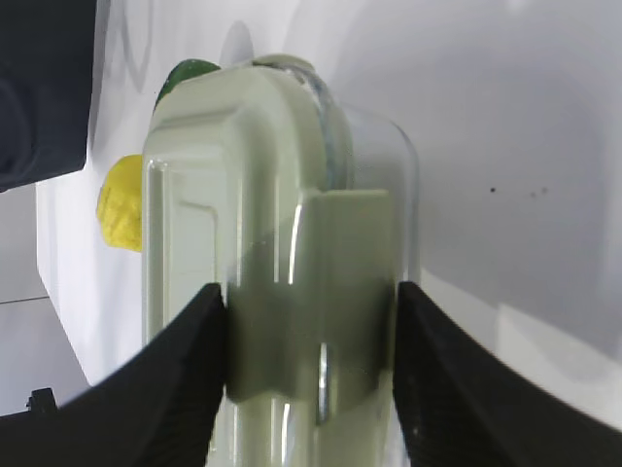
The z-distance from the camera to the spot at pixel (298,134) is 96 millimeters.
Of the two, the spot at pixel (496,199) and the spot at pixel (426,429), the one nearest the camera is the spot at pixel (426,429).
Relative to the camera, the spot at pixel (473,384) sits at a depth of 76 millimeters.
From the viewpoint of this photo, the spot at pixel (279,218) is 97 millimeters away.
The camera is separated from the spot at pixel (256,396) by 102 millimeters.
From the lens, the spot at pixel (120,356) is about 414 millimeters away.
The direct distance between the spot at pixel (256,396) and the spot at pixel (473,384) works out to 47 millimeters.
